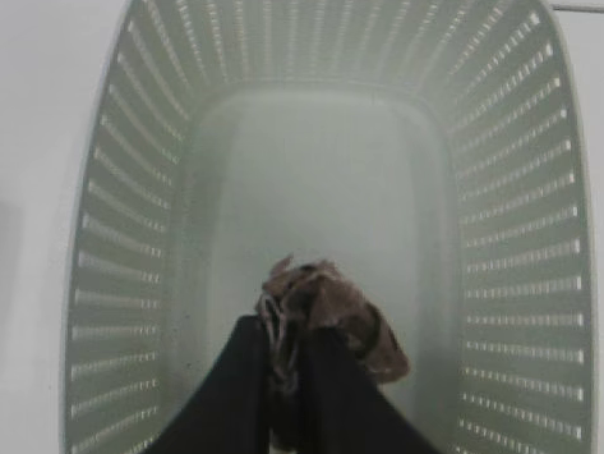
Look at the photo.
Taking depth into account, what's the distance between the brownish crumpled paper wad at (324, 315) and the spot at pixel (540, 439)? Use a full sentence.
The straight-line distance between the brownish crumpled paper wad at (324, 315) and the spot at pixel (540, 439) is 130 millimeters.

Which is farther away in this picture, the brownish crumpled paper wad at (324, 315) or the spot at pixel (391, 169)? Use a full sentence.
Of the brownish crumpled paper wad at (324, 315) and the spot at pixel (391, 169), the one with the larger depth is the spot at pixel (391, 169).

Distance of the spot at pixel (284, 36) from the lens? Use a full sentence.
The distance from the camera to the spot at pixel (284, 36) is 252 millimeters.

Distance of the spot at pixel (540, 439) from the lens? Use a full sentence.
The range from the camera to the spot at pixel (540, 439) is 206 millimeters.

